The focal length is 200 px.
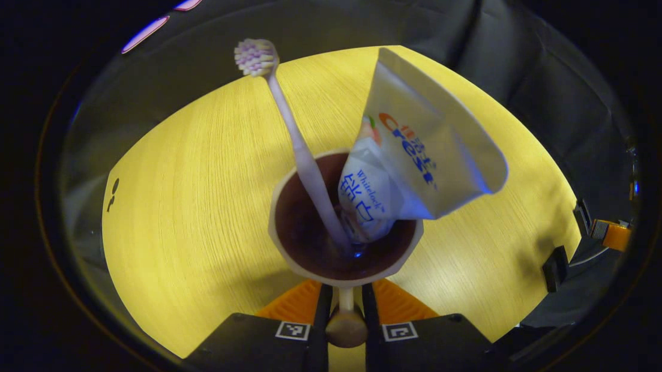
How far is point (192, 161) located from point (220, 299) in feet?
0.828

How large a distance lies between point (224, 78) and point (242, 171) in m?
0.316

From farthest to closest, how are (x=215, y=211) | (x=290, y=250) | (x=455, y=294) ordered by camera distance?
(x=215, y=211) > (x=455, y=294) > (x=290, y=250)

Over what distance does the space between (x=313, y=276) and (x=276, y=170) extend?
0.184 m

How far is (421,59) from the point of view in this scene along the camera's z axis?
359mm

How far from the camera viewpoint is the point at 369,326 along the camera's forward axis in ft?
0.211

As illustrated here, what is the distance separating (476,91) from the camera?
0.292m

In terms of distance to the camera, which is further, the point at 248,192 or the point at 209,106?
the point at 209,106

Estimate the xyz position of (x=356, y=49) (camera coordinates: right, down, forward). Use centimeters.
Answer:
(5.6, -41.5, 38.7)

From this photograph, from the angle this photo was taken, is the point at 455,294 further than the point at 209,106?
No

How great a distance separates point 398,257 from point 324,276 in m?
0.039

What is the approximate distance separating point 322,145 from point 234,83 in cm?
34.1

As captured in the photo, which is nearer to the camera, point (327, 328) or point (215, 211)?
point (327, 328)

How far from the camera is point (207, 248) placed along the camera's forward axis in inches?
8.06

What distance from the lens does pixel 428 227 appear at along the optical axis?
190mm

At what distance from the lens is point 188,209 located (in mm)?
232

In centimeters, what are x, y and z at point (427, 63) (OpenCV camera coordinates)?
(23.2, -36.1, 34.8)

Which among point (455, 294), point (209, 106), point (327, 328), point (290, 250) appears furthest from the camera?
point (209, 106)

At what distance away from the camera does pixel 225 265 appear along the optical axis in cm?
19.4

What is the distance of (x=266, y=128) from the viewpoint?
278 mm

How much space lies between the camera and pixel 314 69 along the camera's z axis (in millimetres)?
347

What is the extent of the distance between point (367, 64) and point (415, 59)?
14.7cm

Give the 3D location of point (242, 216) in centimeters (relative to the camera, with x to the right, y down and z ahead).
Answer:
(-11.1, 4.2, 21.9)
